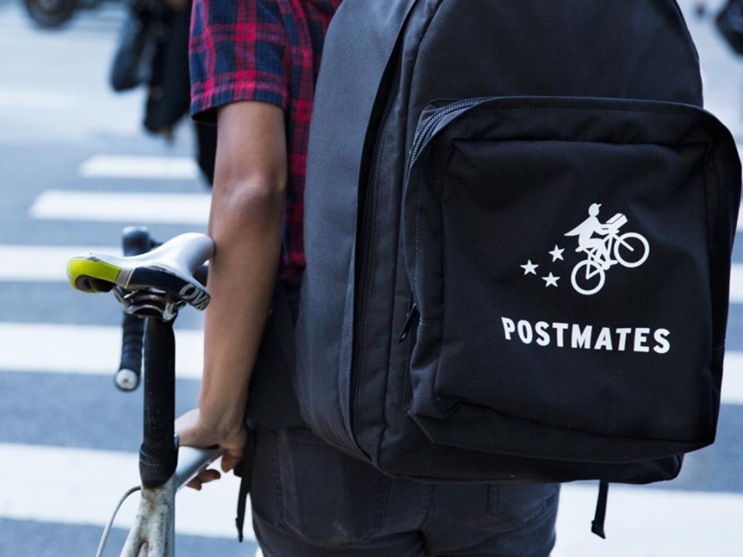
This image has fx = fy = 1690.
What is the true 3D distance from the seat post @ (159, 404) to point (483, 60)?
0.49 metres
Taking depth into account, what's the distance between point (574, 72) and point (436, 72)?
0.13 metres
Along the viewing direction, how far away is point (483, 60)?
1.53 metres
